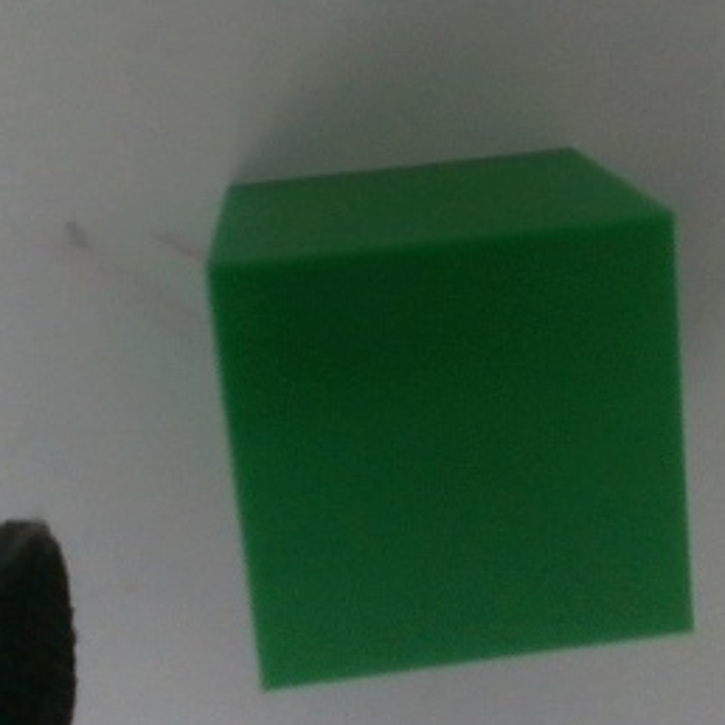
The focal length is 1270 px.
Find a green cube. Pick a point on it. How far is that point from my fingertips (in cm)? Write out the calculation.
Where the fingertips would meet: at (450, 627), depth ≈ 11.9 cm
Green cube: at (442, 296), depth ≈ 12.9 cm
Ahead = object depth − fingertip depth = 12.9 − 11.9 = 1.0 cm
Right of the fingertips ≈ 0.0 cm
Down from the fingertips ≈ -3.1 cm
Straight-line distance = √(ahead² + right² + down²) = √(1.0² + 0.0² + (-3.1)²) = 3.3 cm
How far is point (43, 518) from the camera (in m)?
0.182
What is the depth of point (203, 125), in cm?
17.2
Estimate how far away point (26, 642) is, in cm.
10.6
